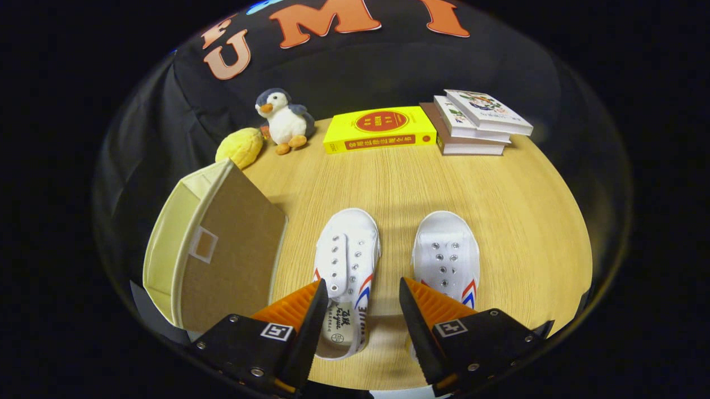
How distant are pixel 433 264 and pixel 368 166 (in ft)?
0.85

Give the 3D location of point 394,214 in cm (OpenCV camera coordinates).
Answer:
(6.4, 2.7, 28.8)

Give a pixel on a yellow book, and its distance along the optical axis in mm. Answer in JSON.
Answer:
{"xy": [379, 128], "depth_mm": 407}

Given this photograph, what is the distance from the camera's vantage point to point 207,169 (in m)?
0.22

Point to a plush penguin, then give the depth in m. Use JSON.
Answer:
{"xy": [283, 119], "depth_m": 0.440}

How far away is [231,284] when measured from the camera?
0.580 feet

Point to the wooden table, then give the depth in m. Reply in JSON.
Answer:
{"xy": [500, 223], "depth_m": 0.227}

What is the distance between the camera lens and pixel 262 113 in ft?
1.39

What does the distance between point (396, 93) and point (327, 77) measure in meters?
0.27

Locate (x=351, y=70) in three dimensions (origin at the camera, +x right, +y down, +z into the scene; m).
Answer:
(-0.019, -0.538, 0.512)

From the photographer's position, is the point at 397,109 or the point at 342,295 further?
the point at 397,109

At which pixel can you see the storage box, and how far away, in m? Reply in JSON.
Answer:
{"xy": [219, 251], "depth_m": 0.174}

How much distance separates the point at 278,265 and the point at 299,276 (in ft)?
0.16

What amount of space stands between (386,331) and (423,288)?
0.439 feet

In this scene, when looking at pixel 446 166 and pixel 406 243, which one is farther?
pixel 446 166

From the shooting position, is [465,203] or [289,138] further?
[289,138]

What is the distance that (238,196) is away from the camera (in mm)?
225

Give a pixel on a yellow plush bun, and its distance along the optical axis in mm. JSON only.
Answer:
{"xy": [240, 146], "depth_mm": 458}

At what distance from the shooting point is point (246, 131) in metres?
0.49

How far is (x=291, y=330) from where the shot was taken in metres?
0.06

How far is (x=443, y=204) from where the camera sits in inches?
10.95

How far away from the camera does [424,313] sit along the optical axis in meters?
0.08
